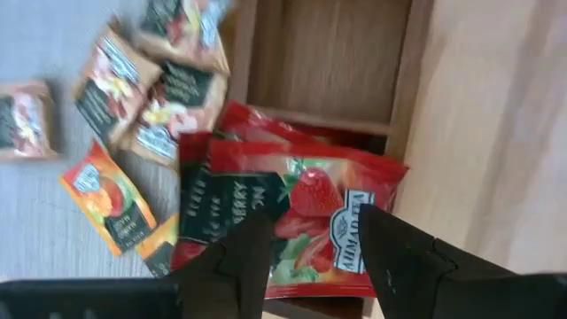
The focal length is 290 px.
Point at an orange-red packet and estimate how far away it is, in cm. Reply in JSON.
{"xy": [99, 186], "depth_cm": 21.1}
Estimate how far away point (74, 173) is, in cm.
21.3
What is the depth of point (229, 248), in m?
0.070
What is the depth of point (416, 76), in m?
0.147
